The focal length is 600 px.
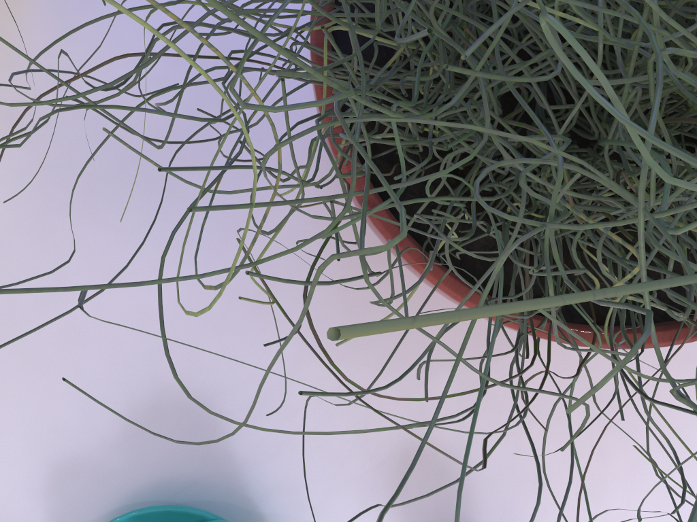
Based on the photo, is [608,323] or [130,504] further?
[130,504]

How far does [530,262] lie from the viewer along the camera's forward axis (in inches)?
9.2

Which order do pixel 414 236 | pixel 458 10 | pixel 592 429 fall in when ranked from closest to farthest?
pixel 458 10 → pixel 414 236 → pixel 592 429

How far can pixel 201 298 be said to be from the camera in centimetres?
33

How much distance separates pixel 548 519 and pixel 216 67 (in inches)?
11.4

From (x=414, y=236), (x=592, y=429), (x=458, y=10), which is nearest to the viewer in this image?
(x=458, y=10)

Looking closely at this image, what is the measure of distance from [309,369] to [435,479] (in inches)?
3.6

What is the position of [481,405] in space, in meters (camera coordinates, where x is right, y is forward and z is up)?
(0.07, 0.33, -0.08)

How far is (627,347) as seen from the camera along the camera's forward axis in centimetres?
22

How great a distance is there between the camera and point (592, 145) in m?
0.22

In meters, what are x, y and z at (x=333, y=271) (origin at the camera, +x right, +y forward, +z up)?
(-0.01, 0.33, -0.01)

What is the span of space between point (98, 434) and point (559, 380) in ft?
0.84

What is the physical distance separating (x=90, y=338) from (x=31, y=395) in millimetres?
45

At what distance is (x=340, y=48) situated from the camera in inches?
9.2

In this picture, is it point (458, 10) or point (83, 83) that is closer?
point (458, 10)

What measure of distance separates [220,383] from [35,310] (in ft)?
0.36

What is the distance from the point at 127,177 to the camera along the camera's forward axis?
332 mm

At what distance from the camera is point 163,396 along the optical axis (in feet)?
1.09

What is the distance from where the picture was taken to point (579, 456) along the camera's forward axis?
1.09ft

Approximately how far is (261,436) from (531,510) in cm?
15

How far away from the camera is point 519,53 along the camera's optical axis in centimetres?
23

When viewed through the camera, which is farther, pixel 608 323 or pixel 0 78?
pixel 0 78

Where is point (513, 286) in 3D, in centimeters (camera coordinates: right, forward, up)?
(5, 20, -1)
